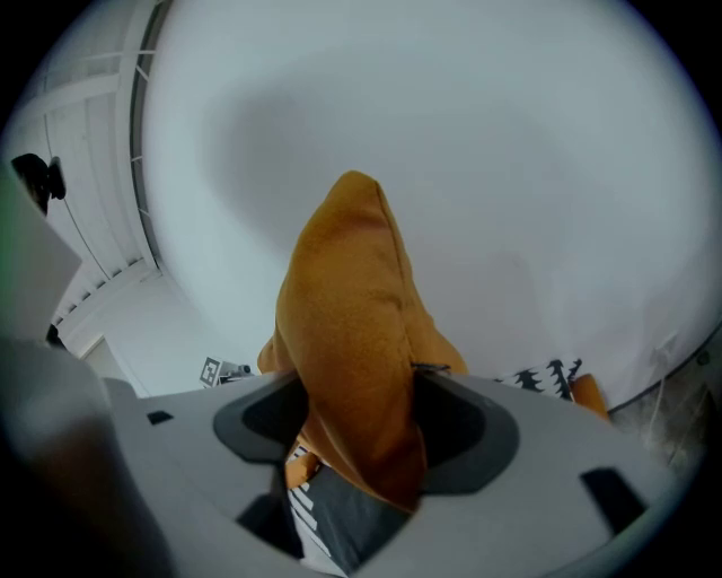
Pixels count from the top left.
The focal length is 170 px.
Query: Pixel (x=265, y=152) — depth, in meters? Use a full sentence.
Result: The camera sees pixel (x=265, y=152) at a depth of 0.220 meters.
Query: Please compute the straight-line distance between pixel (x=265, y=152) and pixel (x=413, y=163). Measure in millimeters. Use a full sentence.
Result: The real-world distance between pixel (x=265, y=152) and pixel (x=413, y=163) is approximately 242 millimeters.
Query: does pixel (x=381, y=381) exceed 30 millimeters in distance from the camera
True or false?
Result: True.
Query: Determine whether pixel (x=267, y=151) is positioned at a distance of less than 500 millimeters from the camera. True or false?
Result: True.
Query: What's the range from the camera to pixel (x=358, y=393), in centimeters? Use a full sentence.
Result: Relative to the camera, pixel (x=358, y=393) sits at a depth of 6.6 centimeters.
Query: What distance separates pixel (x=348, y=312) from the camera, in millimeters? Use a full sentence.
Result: The estimated depth of pixel (x=348, y=312) from the camera is 70 millimeters.
